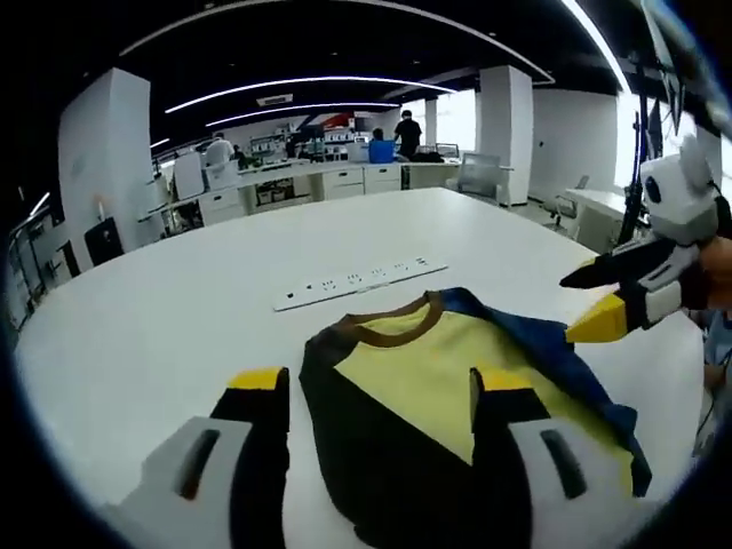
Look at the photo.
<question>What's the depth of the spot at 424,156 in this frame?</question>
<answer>Seen from the camera, the spot at 424,156 lies at a depth of 2.542m.</answer>
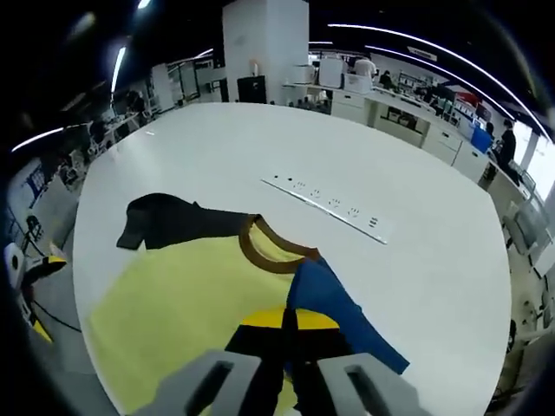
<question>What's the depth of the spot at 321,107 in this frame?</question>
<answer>Seen from the camera, the spot at 321,107 lies at a depth of 2.084m.</answer>
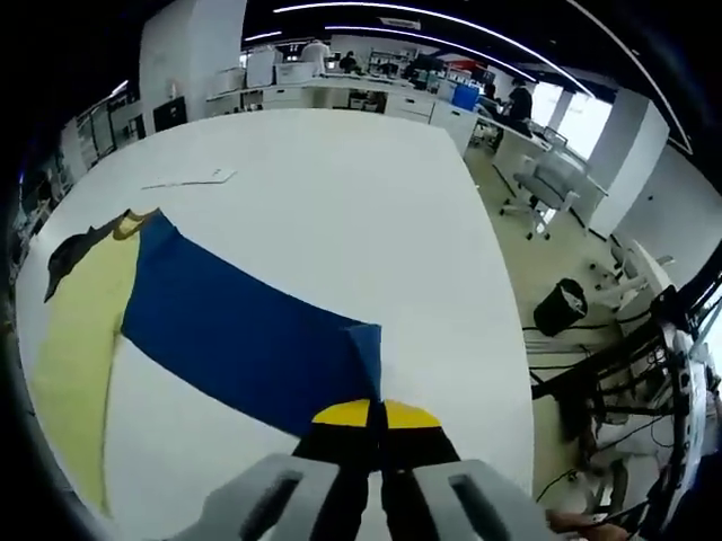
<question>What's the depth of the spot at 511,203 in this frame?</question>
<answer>Seen from the camera, the spot at 511,203 lies at a depth of 2.053m.</answer>
